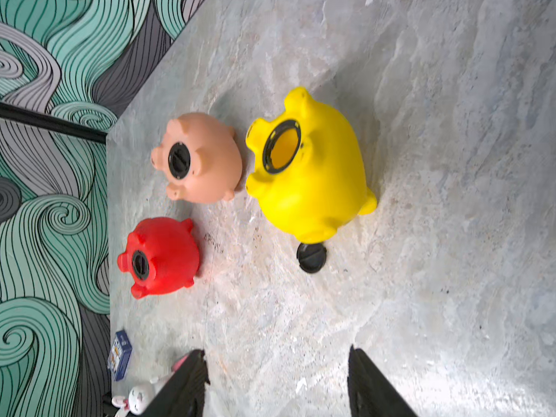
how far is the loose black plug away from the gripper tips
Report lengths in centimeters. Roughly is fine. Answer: 20
